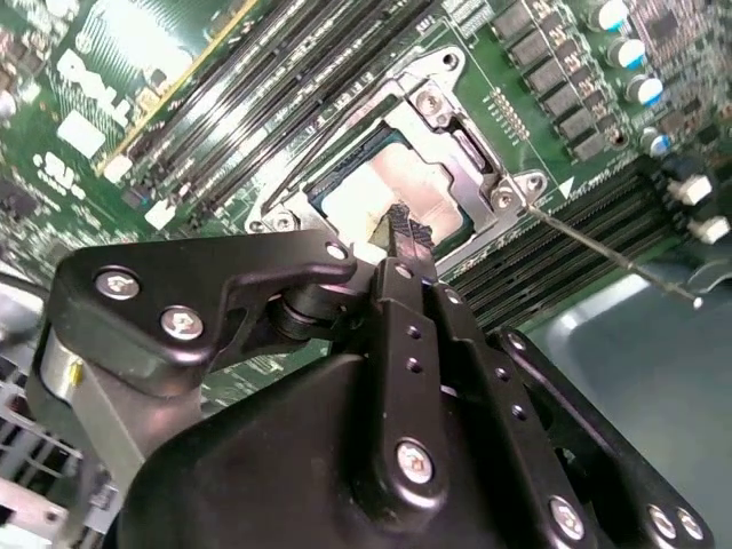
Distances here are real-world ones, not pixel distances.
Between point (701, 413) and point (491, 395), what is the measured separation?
10.5 cm

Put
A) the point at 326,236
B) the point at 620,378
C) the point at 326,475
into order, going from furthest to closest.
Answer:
the point at 620,378, the point at 326,236, the point at 326,475

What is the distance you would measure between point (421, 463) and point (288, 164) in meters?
0.128

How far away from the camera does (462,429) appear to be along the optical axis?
8.4 cm

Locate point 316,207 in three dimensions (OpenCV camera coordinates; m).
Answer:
(-0.018, -0.024, 0.171)

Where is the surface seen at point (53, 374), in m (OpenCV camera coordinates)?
(-0.051, 0.017, 0.073)

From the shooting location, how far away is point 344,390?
0.257ft

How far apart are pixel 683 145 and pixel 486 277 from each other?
0.085 meters

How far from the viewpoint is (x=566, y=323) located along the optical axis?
7.96 inches

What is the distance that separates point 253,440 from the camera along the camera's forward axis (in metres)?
0.062

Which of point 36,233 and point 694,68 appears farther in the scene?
point 36,233

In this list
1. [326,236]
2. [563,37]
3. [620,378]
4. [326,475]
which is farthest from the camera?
[620,378]

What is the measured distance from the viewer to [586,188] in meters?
0.173

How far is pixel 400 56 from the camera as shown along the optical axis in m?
0.147

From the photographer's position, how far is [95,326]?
6.6 cm

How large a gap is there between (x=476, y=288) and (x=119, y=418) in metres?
0.156

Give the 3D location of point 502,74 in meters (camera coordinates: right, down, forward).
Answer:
(0.046, -0.066, 0.151)

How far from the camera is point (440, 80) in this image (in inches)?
5.91

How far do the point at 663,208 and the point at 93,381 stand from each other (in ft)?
0.609

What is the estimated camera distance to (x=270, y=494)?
2.23 inches

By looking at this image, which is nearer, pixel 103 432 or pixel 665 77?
pixel 103 432

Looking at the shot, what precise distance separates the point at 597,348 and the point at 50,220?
0.229 meters

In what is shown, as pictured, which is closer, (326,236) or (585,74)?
(326,236)
